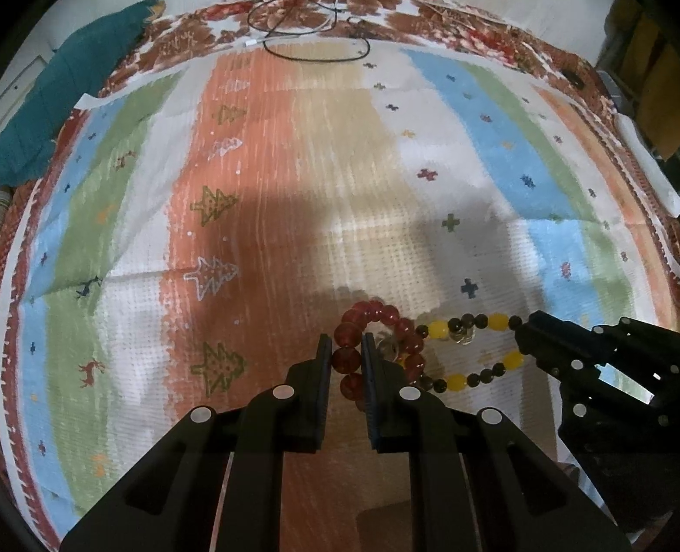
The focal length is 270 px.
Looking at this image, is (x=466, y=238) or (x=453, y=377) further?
(x=466, y=238)

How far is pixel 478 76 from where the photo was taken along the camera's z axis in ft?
1.144

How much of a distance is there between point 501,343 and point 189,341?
23.3 cm

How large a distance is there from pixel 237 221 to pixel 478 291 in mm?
200

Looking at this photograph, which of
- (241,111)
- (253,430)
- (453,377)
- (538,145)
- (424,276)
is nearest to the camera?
(253,430)

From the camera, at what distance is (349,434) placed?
0.495ft

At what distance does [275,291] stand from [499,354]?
0.176 m

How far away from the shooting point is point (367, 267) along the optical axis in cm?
19.4

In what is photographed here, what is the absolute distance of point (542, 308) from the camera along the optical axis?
187 mm

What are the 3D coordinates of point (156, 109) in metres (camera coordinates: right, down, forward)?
(-0.262, -0.236, 0.257)

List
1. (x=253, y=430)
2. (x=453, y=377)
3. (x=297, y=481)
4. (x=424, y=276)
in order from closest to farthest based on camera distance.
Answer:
(x=253, y=430) → (x=297, y=481) → (x=453, y=377) → (x=424, y=276)

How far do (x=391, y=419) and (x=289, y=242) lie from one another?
0.153 meters

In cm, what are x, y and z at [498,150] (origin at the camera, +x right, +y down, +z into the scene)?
(19.4, -15.5, 25.9)

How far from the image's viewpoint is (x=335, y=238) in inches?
7.86

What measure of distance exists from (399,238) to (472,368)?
0.115m

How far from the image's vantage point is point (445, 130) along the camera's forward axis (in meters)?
0.261

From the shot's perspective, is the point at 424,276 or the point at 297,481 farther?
the point at 424,276

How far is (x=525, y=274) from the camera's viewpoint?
19.7cm

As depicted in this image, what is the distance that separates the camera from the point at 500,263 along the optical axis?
20.0 centimetres

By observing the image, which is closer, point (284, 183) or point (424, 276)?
point (424, 276)

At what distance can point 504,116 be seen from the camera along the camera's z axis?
0.982 feet

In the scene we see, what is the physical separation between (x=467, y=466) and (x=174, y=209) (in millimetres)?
257

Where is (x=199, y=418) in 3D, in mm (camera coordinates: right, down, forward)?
(-42, 42, 63)
